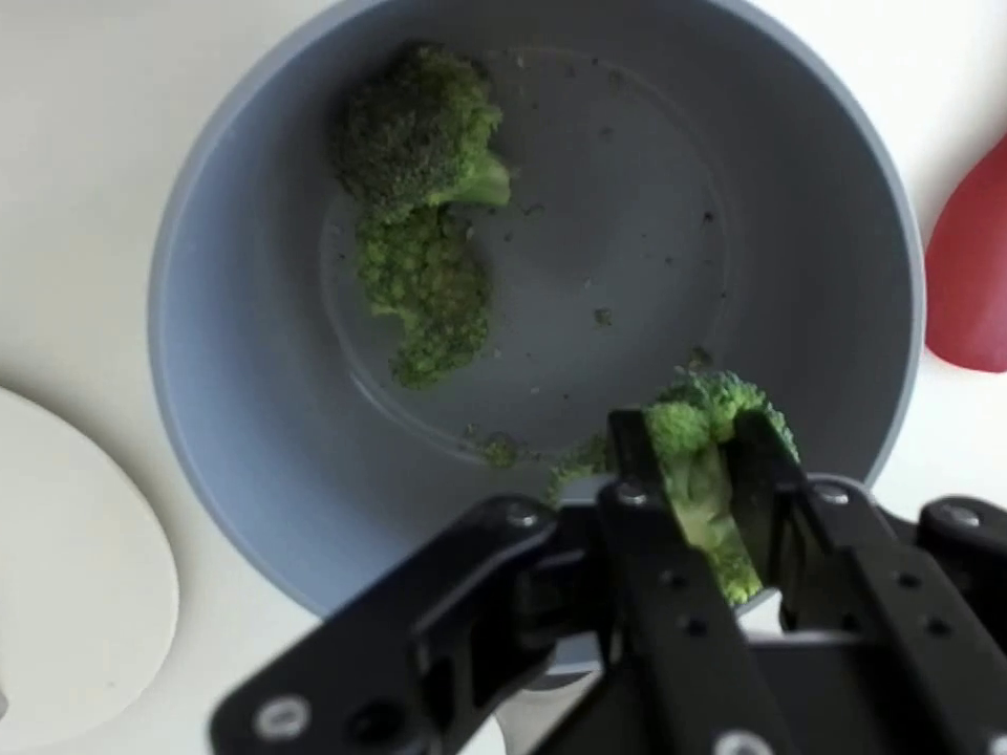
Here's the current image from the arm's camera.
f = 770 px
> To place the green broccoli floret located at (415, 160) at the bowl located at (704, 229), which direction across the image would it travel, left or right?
Right.
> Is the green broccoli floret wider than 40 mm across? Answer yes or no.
Yes.
